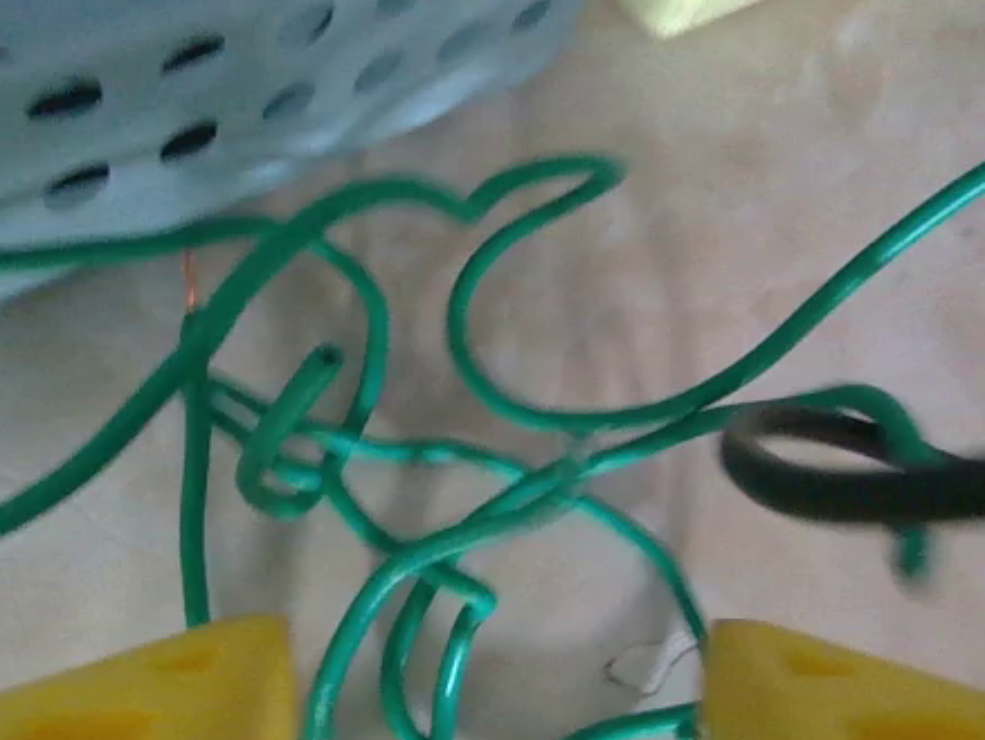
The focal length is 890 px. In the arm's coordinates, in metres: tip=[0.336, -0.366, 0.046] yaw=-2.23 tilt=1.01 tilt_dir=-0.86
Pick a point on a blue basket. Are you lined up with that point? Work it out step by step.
Blue basket: at (235, 39)
Spot straight below the gripper: (446, 692)
Gap right in the picture ≈ -0.037 m
Gap up in the picture ≈ 0.061 m
Picture right, in the arm's axes = (cos(yaw), sin(yaw)) = (cos(-2.23), sin(-2.23)) = (-0.612, -0.790)
Picture up, in the arm's axes = (-sin(yaw), cos(yaw)) = (0.790, -0.612)
Move = gap right · picture right + gap up · picture up = -0.037 · (-0.612, -0.790) + 0.061 · (0.790, -0.612) = (0.071, -0.008) m
Target = tip + move = (0.336, -0.366) + (0.071, -0.008) = (0.407, -0.374) m
Length of the move = √(0.071² + (-0.008)²) = 0.071 m
Lined up (within 0.02 m)? 0.071 ≥ 0.02, so no
